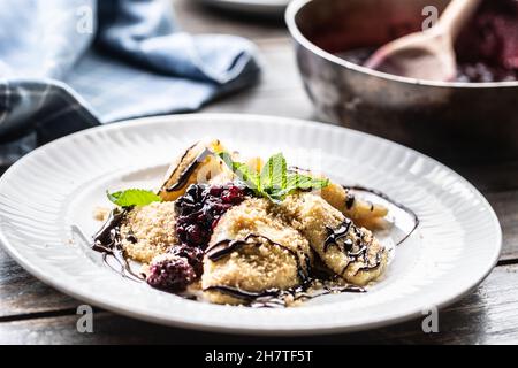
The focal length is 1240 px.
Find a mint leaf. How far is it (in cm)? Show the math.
Location: (299, 184)
Edge pixels: (269, 193), (328, 179)
Apparent size = sqrt((328 - 269)^2 + (193 - 179)^2) = 61 px
Physical size ≈ 3.2 cm
Distance from the camera = focal length * physical size / apparent size = 1240 * 3.2 / 61 = 65.0 cm
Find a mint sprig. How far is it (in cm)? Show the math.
Location: (273, 177)
Edge pixels: (218, 154), (325, 186)
Apparent size = sqrt((325 - 218)^2 + (186 - 154)^2) = 112 px
Physical size ≈ 6.0 cm
Distance from the camera = focal length * physical size / apparent size = 1240 * 6.0 / 112 = 66.4 cm
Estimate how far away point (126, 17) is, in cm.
97.7
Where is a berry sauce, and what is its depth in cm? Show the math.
Location: (193, 232)
Edge pixels: (162, 289), (228, 183)
Apparent size = sqrt((228 - 162)^2 + (289 - 183)^2) = 125 px
Physical size ≈ 6.5 cm
Distance from the camera = focal length * physical size / apparent size = 1240 * 6.5 / 125 = 64.5 cm
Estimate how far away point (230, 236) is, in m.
0.63
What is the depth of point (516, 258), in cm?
69.2
